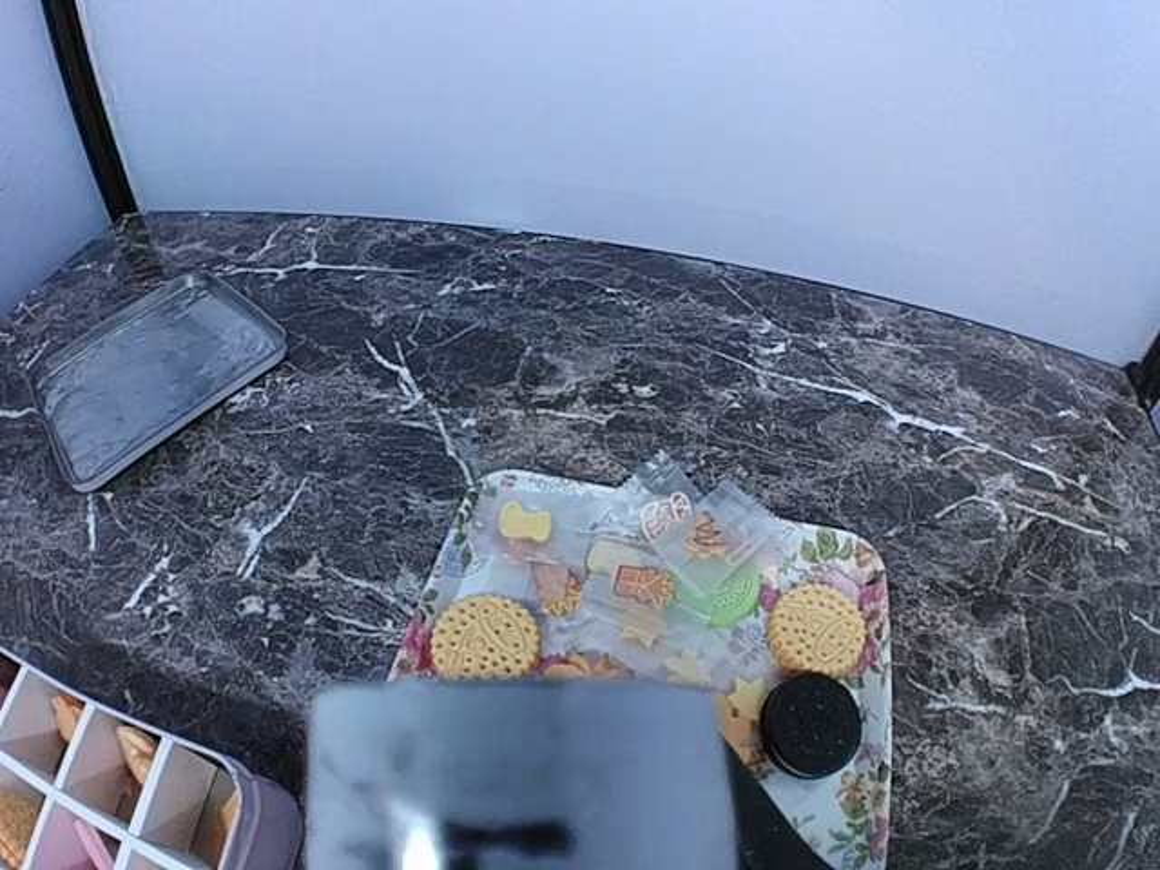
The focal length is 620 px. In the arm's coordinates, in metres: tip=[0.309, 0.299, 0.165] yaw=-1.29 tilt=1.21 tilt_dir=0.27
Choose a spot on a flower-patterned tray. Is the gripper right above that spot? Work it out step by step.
Flower-patterned tray: pixel (867, 548)
Where the gripper would land: (557, 848)
Gap right in the image ≈ 0.155 m
Gap up in the image ≈ 0.128 m
Image right, in the arm's axes = (cos(yaw), sin(yaw)) = (cos(-1.29), sin(-1.29)) = (0.277, -0.961)
Image up, in the arm's axes = (-sin(yaw), cos(yaw)) = (0.961, 0.277)
Move = gap right × image right + gap up × image up = 0.155 × (0.277, -0.961) + 0.128 × (0.961, 0.277) = (0.166, -0.113) m
Target = tip + move = (0.309, 0.299) + (0.166, -0.113) = (0.475, 0.186) m
Distance to move = √(0.166² + (-0.113)²) = 0.201 m
Lined up (within 0.02 m)? 0.201 ≥ 0.02, so no
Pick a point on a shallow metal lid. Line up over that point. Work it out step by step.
Shallow metal lid: pixel (154, 372)
Where the gripper would land: (557, 848)
Gap right in the image ≈ -0.299 m
Gap up in the image ≈ 0.279 m
Image right, in the arm's axes = (cos(yaw), sin(yaw)) = (cos(-1.29), sin(-1.29)) = (0.277, -0.961)
Image up, in the arm's axes = (-sin(yaw), cos(yaw)) = (0.961, 0.277)
Move = gap right × image right + gap up × image up = -0.299 × (0.277, -0.961) + 0.279 × (0.961, 0.277) = (0.185, 0.365) m
Target = tip + move = (0.309, 0.299) + (0.185, 0.365) = (0.494, 0.664) m
Distance to move = √(0.185² + 0.365²) = 0.409 m
Already lined up (within 0.02 m)? 0.409 ≥ 0.02, so no
